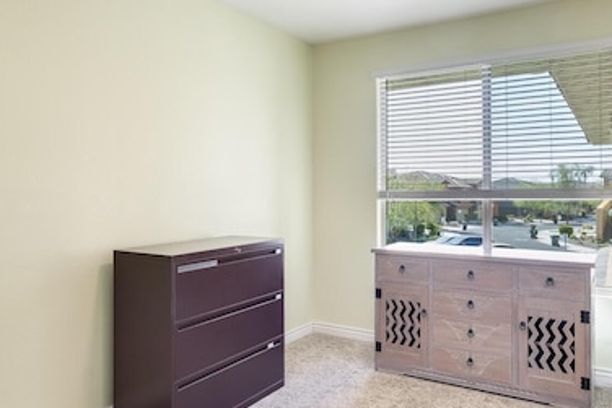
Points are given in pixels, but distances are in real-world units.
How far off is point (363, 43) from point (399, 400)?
2870mm

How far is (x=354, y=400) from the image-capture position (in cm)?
309

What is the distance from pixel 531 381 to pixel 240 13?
3.15m

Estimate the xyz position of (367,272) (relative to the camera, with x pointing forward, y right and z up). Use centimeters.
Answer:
(435, 51, -58)

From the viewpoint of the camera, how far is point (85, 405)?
2572mm

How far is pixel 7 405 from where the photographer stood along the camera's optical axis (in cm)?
222

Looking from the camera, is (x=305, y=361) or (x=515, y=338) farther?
(x=305, y=361)

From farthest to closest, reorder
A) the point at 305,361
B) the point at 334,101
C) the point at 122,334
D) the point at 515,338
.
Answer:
the point at 334,101 → the point at 305,361 → the point at 515,338 → the point at 122,334

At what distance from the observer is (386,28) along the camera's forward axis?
13.6 feet

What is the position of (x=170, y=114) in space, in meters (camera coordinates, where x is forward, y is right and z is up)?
(3.08, -0.86, 0.57)

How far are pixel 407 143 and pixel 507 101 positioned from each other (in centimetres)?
82

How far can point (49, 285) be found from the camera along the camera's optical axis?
2.39 meters

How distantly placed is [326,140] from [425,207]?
1.06 meters

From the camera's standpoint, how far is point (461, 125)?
13.1 ft

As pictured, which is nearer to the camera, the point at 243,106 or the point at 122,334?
the point at 122,334

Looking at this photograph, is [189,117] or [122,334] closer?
[122,334]

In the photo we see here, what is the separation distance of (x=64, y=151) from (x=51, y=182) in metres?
0.17

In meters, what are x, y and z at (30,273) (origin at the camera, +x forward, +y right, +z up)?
(2.30, -1.32, -0.33)

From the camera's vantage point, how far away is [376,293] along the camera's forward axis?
3643 mm

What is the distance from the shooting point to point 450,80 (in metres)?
4.03

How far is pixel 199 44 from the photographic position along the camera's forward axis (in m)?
3.30

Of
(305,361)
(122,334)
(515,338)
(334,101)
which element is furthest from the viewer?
(334,101)

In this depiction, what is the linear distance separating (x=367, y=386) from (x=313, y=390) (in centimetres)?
37
